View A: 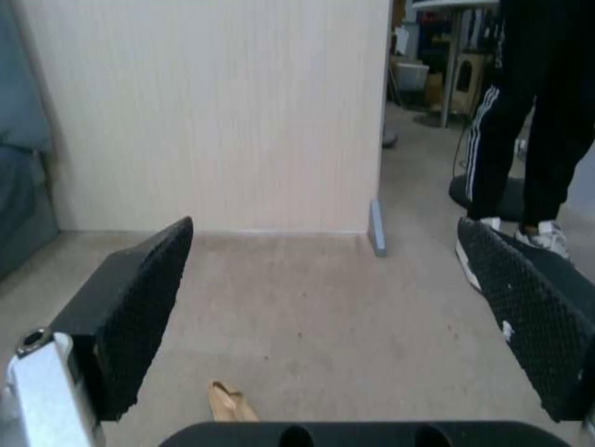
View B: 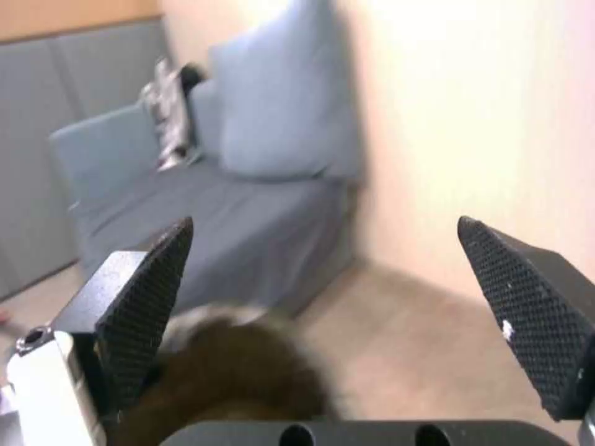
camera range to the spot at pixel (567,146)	613 mm
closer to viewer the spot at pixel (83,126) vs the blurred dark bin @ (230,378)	The blurred dark bin @ (230,378)
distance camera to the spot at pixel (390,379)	763 mm
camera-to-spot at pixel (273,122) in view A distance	1091 mm
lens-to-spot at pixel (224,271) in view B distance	775 mm
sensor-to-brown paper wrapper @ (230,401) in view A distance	607 mm
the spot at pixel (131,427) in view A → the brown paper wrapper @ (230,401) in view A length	206 mm
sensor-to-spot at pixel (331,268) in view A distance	1043 mm
